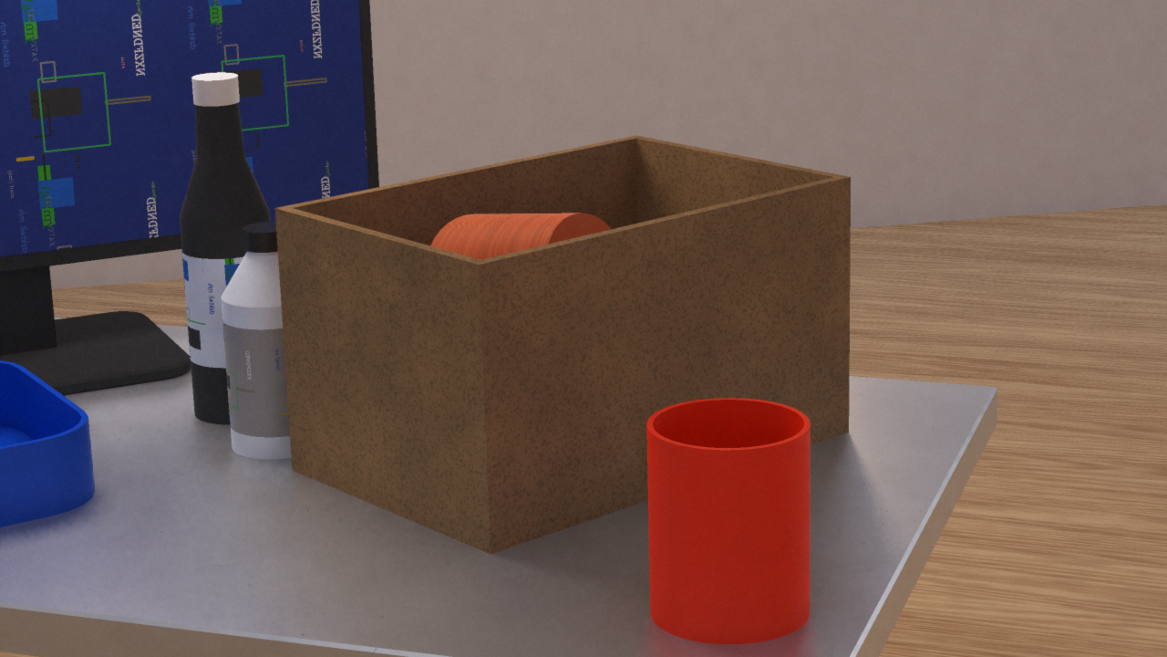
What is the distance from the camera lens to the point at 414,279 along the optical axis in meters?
1.29

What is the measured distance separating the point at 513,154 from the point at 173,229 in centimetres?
273.9

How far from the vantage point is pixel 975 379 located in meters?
3.60

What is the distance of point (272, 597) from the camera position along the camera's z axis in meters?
1.24

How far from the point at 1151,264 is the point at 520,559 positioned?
318.7 centimetres

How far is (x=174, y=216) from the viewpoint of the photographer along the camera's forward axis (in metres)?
1.68

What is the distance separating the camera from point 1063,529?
2.97 meters

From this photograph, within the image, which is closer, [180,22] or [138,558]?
[138,558]

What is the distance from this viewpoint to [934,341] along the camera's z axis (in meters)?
3.81

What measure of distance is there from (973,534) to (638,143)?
1530 mm

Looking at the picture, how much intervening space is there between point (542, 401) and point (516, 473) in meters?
0.04

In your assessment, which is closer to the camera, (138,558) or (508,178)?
(138,558)

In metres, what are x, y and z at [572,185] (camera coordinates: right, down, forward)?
(-0.008, -0.097, 1.533)

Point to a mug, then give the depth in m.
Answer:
(728, 519), 1.141 m

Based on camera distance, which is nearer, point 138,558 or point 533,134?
point 138,558

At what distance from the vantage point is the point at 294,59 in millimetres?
1690

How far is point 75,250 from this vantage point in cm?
165.5

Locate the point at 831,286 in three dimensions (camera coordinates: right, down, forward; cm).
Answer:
(15.7, -2.6, 143.6)
